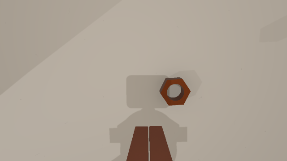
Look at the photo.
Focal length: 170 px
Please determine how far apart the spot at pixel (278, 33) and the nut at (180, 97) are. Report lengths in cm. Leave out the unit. 14.7
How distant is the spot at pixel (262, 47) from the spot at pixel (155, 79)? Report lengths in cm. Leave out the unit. 14.3
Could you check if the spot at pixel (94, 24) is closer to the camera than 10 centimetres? No.
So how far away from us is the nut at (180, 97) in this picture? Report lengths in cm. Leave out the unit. 21.2
